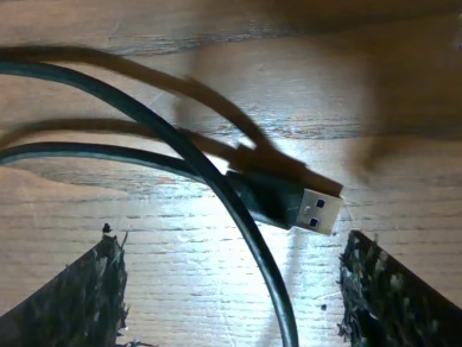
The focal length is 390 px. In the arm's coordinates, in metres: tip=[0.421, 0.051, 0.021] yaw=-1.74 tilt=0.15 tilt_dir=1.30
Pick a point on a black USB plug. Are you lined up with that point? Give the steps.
Black USB plug: pixel (284, 204)
Spot straight below the gripper: (236, 226)
Error right in the picture ~ 0.013 m
Error up in the picture ~ 0.005 m
Picture right, in the arm's axes = (cos(yaw), sin(yaw)) = (cos(-1.74), sin(-1.74)) = (-0.168, -0.986)
Picture up, in the arm's axes = (-sin(yaw), cos(yaw)) = (0.986, -0.168)
Move = error right * picture right + error up * picture up = 0.013 * (-0.168, -0.986) + 0.005 * (0.986, -0.168) = (0.003, -0.014) m
New position = tip + move = (0.421, 0.051) + (0.003, -0.014) = (0.424, 0.037) m
Distance to move = sqrt(0.003**2 + (-0.014)**2) = 0.014 m
Lined up (within 0.02 m)? 0.014 < 0.02, so yes
